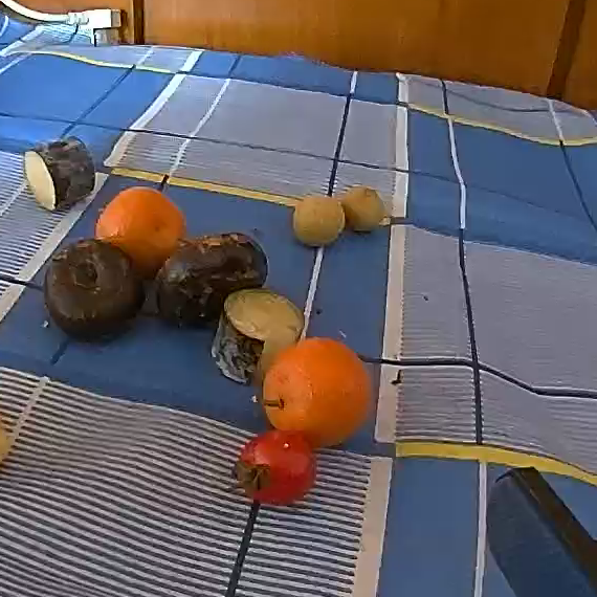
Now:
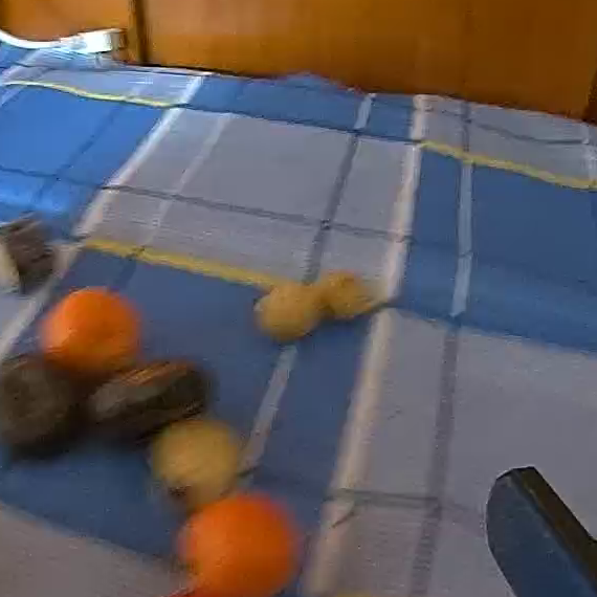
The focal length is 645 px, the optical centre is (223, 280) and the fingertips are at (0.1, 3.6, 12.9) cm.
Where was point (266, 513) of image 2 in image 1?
[344, 348]
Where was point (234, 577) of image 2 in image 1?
[321, 407]
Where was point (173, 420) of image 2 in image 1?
[239, 286]
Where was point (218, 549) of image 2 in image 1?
[305, 381]
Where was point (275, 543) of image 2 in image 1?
[355, 378]
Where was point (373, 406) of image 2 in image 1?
[402, 296]
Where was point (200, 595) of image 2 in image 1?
[290, 428]
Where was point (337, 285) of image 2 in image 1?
[360, 195]
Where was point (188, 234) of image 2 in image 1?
[210, 165]
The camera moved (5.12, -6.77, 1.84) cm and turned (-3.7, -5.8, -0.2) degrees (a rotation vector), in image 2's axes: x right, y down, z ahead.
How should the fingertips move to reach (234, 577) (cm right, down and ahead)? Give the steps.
Match in image 1: (321, 407)
Lens distortion: too large to triangulate
Depth by eye ≈ 19.5 cm
Right of the camera ≈ 0.4 cm
Down from the camera ≈ 9.7 cm
From the fingertips = (right, down, depth) - fingertips = (0.4, 9.7, 19.5) - (0.1, 3.6, 12.9) = (0.3, 6.1, 6.6) cm
Between the fingers? no
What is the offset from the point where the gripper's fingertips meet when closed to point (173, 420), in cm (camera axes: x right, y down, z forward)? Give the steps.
Match in image 1: (239, 286)
Lens distortion: small
Corrected for the turn = (239, 286) rotated by (3.7, 5.8, 0.2) degrees = (305, 244)
Parallax in y = 244 - 420 = -176 px
Pixels from centre = 244 - 280 = -36 px
Depth = (focal length · move down - pixels from centre · move ahead) / parallax = (645 · (-6.77) - (-36) · 1.84) / (-176) = (-4366.65 - (-66.24)) / (-176) = -4300.41 / (-176) = 24.4 cm
Right of the camera = (x - centre x) · depth / focal length = (173 - 223) · 24.4 / 645 = -1.9 cm
Down from the camera = (y - centre y) · depth / focal length = (420 - 280) · 24.4 / 645 = 5.3 cm
From the fingertips = (right, down, depth) - fingertips = (-1.9, 5.3, 24.4) - (0.1, 3.6, 12.9) = (-2.0, 1.7, 11.5) cm
Between the fingers? no
